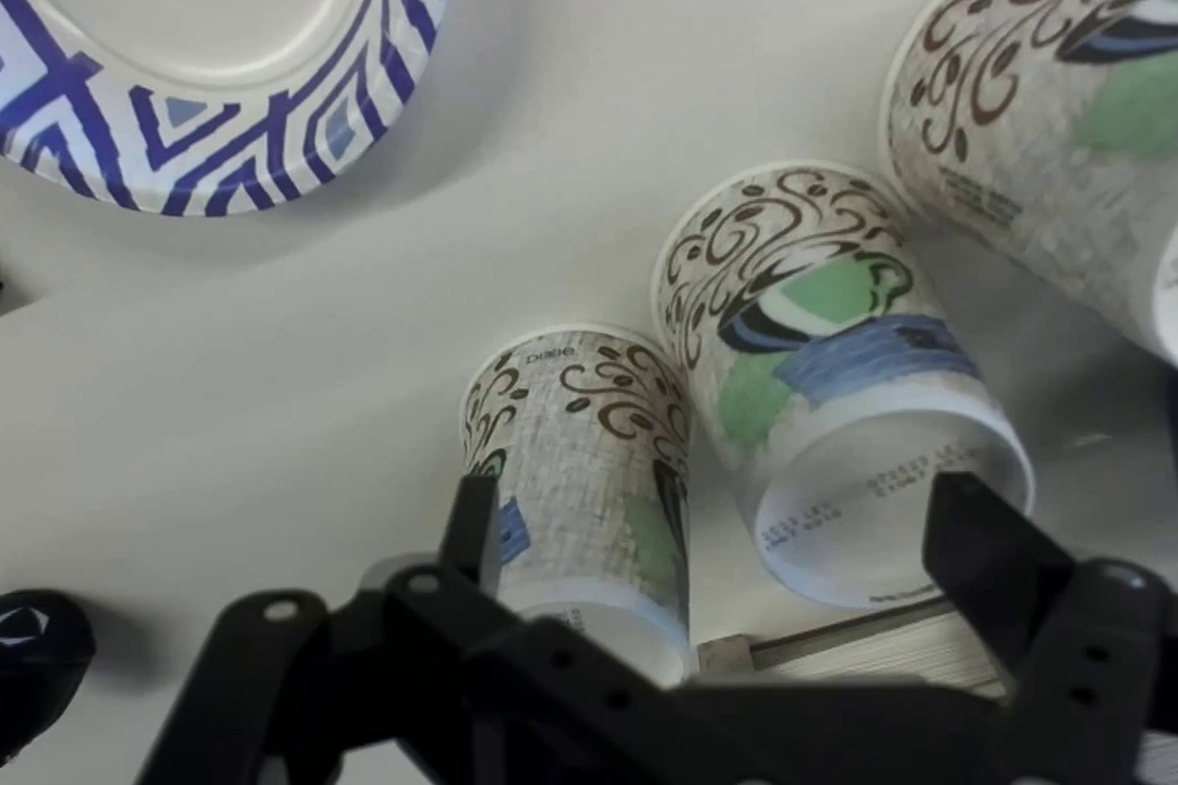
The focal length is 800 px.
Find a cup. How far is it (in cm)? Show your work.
Pixel: (846, 407)
Edges: (716, 449), (946, 326)
Apparent span = sqrt((946 - 716)^2 + (449 - 326)^2) = 261 px
Physical span: about 5.9 cm
Depth = focal length * physical span / apparent span = 800 * 5.9 / 261 = 18.1 cm
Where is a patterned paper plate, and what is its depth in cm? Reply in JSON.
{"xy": [192, 107], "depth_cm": 22.8}
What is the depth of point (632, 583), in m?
0.186
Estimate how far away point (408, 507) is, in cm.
32.7
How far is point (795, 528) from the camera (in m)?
0.178
